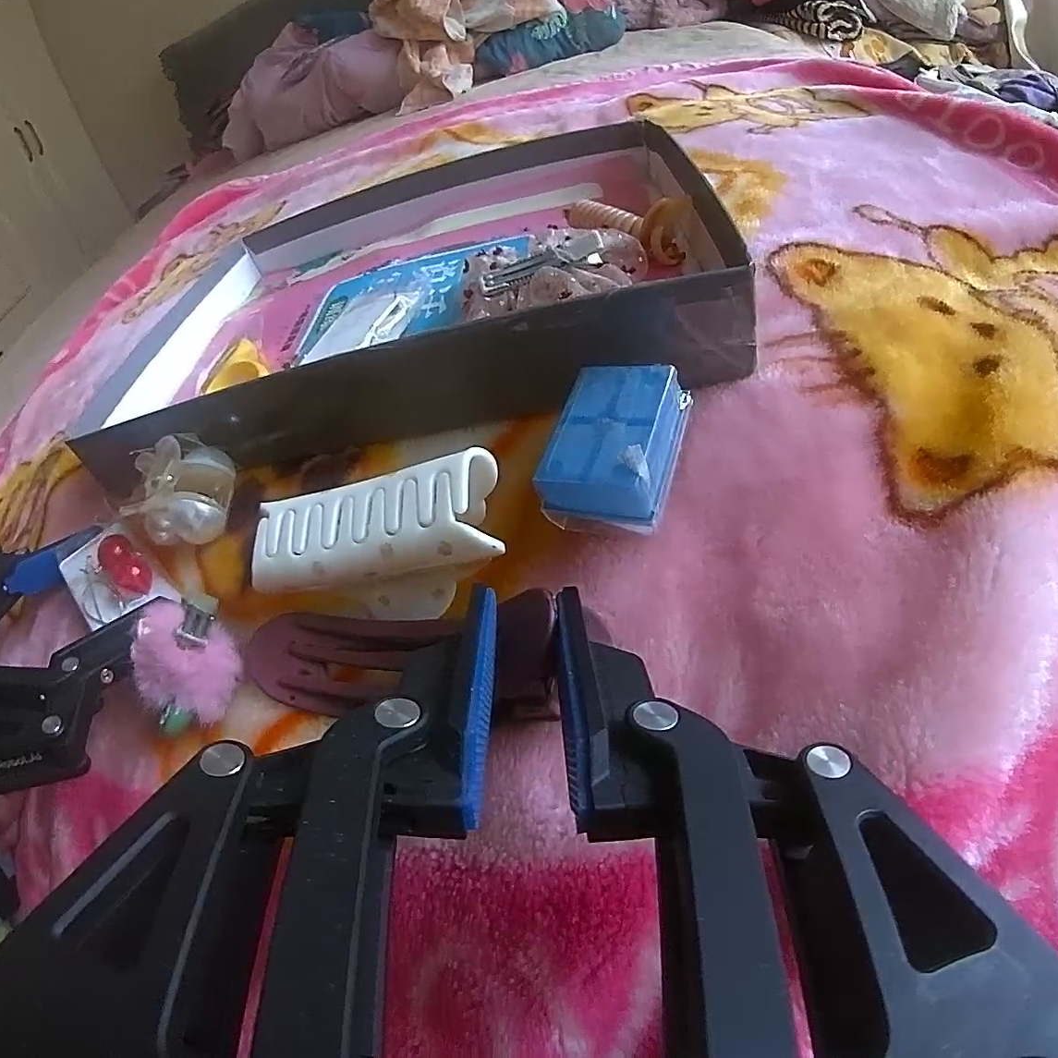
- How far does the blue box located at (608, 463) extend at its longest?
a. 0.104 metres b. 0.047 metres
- b.
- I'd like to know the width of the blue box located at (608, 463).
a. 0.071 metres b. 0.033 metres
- b.
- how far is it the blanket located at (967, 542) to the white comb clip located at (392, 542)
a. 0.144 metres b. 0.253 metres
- a.
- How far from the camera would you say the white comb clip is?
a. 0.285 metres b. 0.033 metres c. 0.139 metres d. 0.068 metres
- c.
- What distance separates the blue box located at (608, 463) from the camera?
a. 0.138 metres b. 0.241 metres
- a.
